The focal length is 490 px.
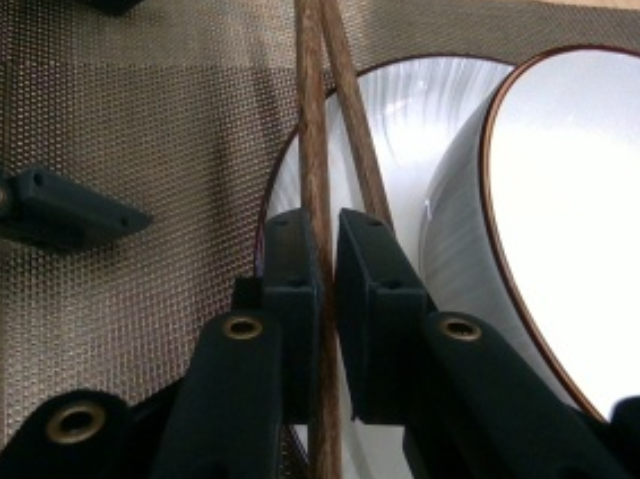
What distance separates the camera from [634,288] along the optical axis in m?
0.14

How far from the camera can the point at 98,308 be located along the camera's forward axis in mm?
140

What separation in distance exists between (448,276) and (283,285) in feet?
0.17

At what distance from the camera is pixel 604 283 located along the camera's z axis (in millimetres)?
142

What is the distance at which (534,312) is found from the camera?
0.10 meters

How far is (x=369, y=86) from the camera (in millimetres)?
168

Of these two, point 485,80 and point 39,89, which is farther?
point 485,80

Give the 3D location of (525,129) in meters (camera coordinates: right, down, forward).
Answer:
(0.051, -0.028, 0.129)

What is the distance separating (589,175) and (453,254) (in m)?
0.06

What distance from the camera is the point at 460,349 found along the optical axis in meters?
0.07

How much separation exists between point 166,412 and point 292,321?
23mm

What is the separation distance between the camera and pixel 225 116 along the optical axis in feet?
0.59

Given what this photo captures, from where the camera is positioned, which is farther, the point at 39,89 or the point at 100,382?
the point at 39,89

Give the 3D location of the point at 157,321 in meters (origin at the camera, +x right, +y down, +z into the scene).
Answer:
(-0.049, 0.025, 0.144)

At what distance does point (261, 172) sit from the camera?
0.18m

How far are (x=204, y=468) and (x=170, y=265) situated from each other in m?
0.11

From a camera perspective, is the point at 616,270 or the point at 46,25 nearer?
the point at 616,270
